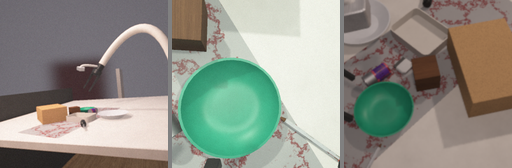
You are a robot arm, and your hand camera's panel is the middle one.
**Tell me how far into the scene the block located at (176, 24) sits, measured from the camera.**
0.20 m

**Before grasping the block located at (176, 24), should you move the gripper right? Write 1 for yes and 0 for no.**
0

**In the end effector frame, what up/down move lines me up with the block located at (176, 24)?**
Up 0.06 m

